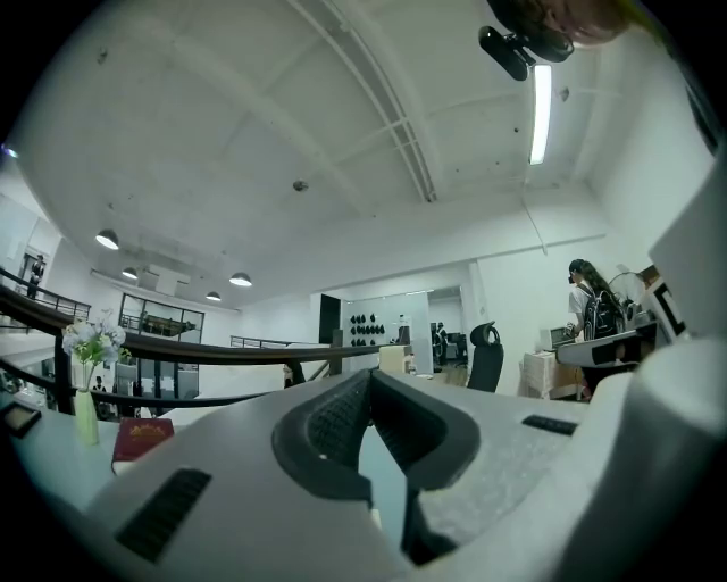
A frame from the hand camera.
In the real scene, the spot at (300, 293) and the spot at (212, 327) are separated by 412cm, point to point.
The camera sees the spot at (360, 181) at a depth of 253cm.
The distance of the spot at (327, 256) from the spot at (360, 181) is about 163cm.
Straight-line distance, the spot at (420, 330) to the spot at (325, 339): 237cm.
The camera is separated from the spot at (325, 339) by 405cm.
